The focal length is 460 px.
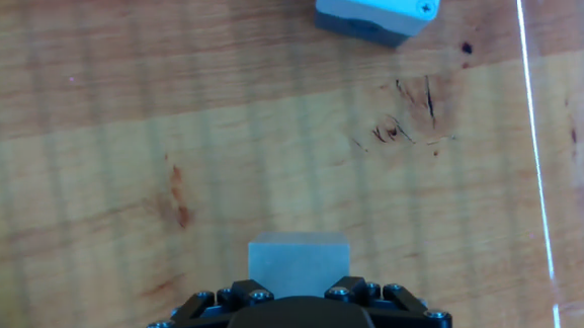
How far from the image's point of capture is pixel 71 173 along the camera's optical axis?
36.8 centimetres

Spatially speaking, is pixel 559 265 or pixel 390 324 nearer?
pixel 390 324

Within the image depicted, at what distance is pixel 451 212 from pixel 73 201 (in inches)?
12.07

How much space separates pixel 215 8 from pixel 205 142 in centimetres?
10.6

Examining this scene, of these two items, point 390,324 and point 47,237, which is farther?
point 47,237

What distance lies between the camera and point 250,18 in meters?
0.369

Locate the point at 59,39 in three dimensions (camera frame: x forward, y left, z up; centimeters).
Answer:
(36.5, 18.2, 9.7)

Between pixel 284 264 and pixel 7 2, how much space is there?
0.333 m

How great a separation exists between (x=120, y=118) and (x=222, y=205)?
0.345 feet

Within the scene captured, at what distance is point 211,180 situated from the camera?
371 millimetres

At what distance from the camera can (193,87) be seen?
36.9 centimetres

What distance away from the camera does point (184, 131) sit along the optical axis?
37.0 cm

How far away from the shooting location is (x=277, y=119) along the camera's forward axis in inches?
14.64

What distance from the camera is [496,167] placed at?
37.7 centimetres

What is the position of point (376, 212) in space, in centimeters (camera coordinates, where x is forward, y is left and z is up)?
(37.6, -6.9, -4.0)

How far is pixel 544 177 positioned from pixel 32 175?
0.415 metres

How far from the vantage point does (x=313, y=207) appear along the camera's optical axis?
0.374 meters

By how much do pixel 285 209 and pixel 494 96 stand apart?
0.195 metres

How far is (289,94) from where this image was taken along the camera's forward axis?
1.219 feet

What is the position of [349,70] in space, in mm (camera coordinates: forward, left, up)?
(372, -47, 76)

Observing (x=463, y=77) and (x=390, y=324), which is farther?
(x=463, y=77)
